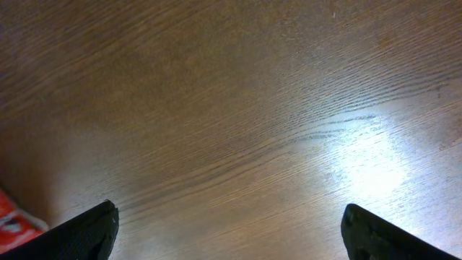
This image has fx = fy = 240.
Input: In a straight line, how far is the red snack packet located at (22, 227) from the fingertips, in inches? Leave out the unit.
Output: 12.2
